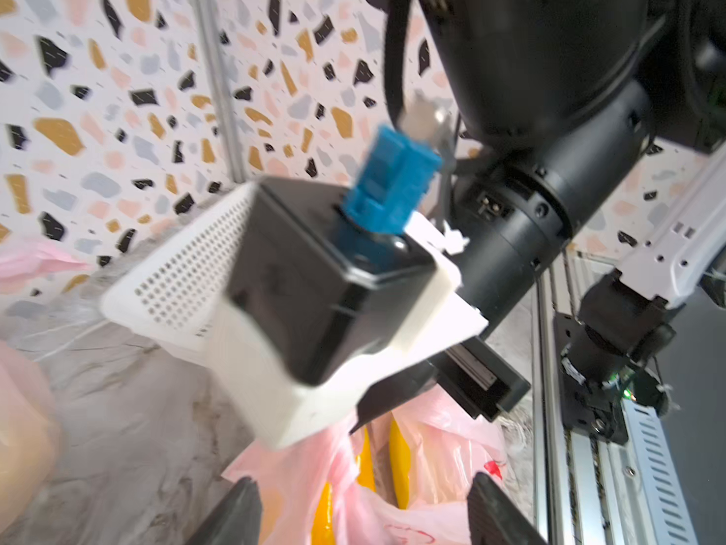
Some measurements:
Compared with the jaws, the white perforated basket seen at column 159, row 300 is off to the left.
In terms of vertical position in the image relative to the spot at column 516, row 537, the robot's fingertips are further up.
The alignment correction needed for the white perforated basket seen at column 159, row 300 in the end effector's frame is 263 millimeters left and 100 millimeters down.
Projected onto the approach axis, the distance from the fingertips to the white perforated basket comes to 317 millimeters.
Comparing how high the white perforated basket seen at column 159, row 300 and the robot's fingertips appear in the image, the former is higher.
